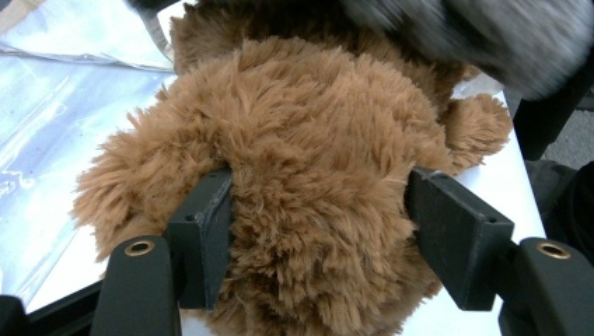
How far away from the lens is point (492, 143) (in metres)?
0.182

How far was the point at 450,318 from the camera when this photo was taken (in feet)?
0.518

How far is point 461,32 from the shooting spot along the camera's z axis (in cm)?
13.5

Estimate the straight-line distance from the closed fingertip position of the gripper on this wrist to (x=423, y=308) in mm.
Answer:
101

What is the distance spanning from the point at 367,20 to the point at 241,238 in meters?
0.107

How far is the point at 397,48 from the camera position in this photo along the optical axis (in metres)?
0.138

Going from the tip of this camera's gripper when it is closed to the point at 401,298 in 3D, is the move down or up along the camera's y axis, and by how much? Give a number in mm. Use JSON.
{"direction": "down", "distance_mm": 31}

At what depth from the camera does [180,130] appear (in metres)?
0.092

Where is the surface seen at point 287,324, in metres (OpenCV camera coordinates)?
(-0.003, 0.046, 0.089)

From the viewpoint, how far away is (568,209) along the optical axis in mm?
268

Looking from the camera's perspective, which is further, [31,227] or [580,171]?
[580,171]

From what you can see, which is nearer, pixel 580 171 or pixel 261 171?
pixel 261 171

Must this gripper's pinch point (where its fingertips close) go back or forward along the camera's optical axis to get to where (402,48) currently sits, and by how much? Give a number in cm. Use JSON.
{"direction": "forward", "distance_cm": 2.5}

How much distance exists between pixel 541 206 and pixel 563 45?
0.240m

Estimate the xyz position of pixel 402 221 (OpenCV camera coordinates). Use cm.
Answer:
(3.1, 1.6, 8.9)

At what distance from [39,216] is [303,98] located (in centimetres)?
21.2

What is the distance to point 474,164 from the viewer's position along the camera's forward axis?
0.605ft

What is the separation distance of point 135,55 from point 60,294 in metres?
0.214

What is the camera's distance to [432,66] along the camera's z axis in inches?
5.66

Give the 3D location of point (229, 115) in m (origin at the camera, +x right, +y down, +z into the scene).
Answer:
(-0.020, -0.015, 0.089)

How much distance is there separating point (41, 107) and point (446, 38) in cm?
31.1

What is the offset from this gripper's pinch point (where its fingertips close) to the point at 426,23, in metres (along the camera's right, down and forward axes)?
(0.048, -0.073, 0.022)

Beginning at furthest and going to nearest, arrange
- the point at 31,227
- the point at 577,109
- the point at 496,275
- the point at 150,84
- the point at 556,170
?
1. the point at 577,109
2. the point at 556,170
3. the point at 150,84
4. the point at 31,227
5. the point at 496,275

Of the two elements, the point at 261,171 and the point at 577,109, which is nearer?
the point at 261,171

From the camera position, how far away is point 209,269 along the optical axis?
0.232 ft

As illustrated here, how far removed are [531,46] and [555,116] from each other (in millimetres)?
383

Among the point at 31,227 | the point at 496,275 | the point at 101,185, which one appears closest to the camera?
the point at 496,275
